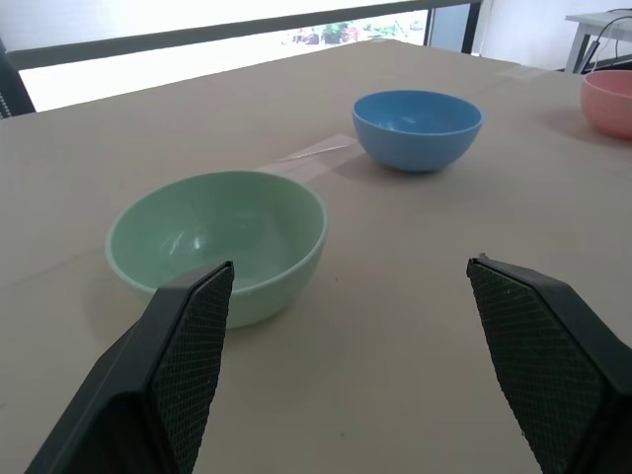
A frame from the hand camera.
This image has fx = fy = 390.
What is the depth value of point (135,232)?
(1) 99.1 cm
(2) 40.1 cm
(3) 63.0 cm
(4) 25.5 cm
(4) 25.5 cm

Who's farther from the camera here, point (175,267) or point (335,131)?
(1) point (175,267)
(2) point (335,131)
(2) point (335,131)

Estimate how far from the lens the green bowl at (218,238) is.
(1) 29.7 cm
(2) 64.9 cm
(1) 29.7 cm

Compared with point (152,91), is point (349,25) closer to the camera?
(1) No
(2) Yes
(1) No

